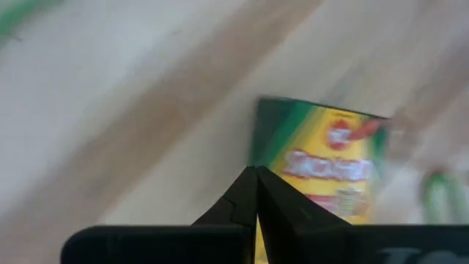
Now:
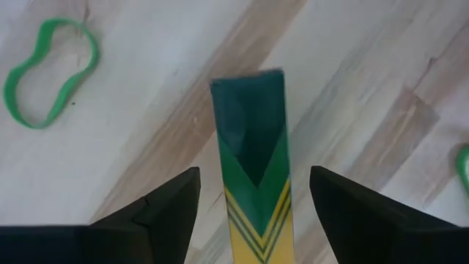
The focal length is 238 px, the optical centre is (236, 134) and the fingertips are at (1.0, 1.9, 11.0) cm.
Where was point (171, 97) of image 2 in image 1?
[167, 60]
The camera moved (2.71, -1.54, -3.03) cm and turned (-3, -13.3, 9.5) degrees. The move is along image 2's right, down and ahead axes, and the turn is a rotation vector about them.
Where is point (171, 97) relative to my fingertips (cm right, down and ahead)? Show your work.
Same point in image 1: (167, 60)
Lens distortion: small
With the camera's turn undone = (167, 60) rotated by (3, 13.3, -9.5) degrees = (211, 57)
Parallax in x = 211 - 171 = 40 px
Pixels from centre = 211 - 236 = -25 px
Depth = (focal length * move right - pixels from centre * move ahead) / parallax = (238 * 2.71 - (-25) * (-3.03)) / 40 = (644.98 - 75.75) / 40 = 569.23 / 40 = 14.2 cm
Right of the camera = (x - centre x) * depth / focal length = (171 - 236) * 14.2 / 238 = -3.9 cm
Down from the camera = (y - centre y) * depth / focal length = (97 - 134) * 14.2 / 238 = -2.2 cm
From the fingertips = (right, down, depth) - fingertips = (-3.9, -2.2, 14.2) - (1.0, 1.9, 11.0) = (-4.9, -4.1, 3.2) cm
Between the fingers? no
